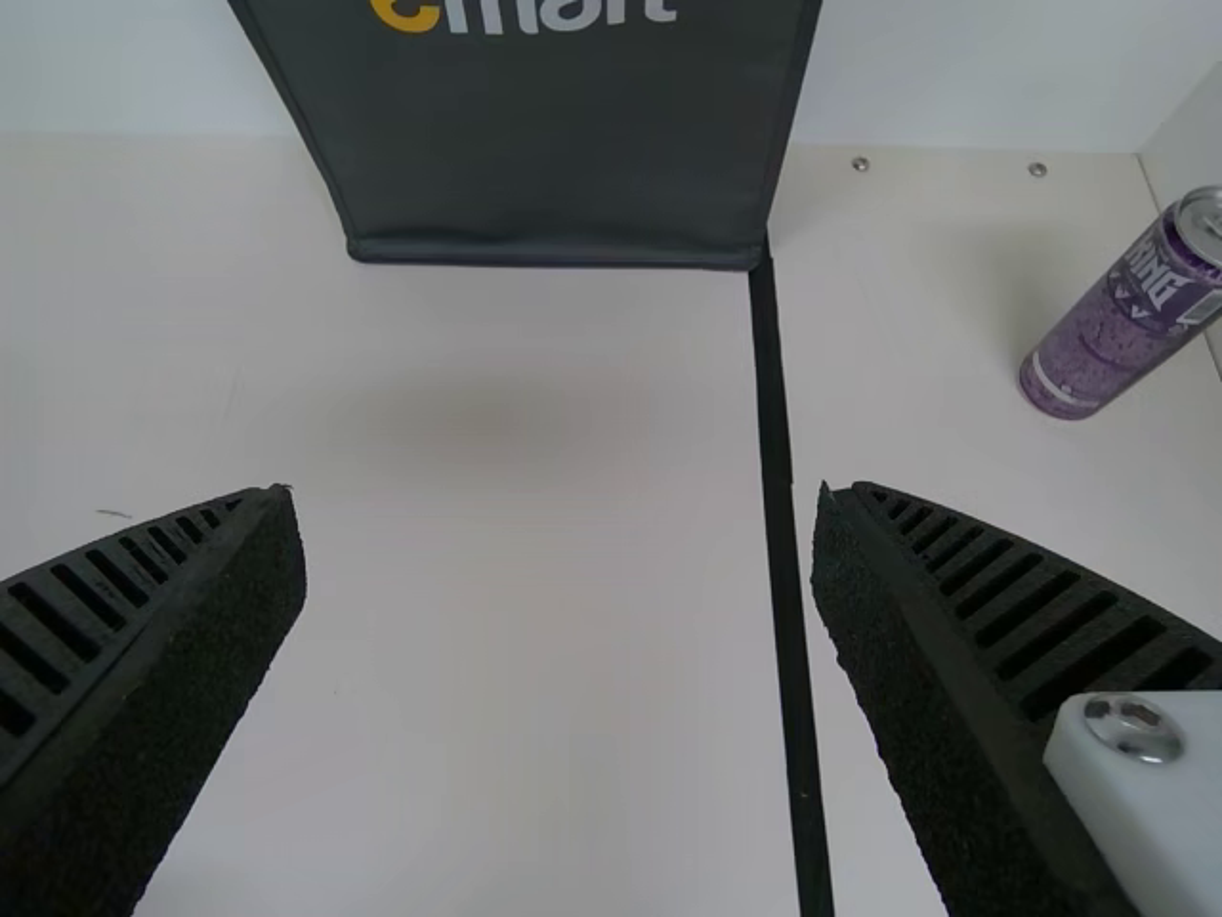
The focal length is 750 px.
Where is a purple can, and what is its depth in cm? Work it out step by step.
Pixel: (1127, 316)
Opposite edges: (1103, 273), (1181, 347)
Apparent span = sqrt((1181 - 1103)^2 + (347 - 273)^2) = 108 px
Real span ≈ 5.8 cm
Depth = focal length * real span / apparent span = 750 * 5.8 / 108 = 40.3 cm
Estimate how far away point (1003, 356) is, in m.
0.517
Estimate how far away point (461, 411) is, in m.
0.489
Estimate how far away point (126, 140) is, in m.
0.582
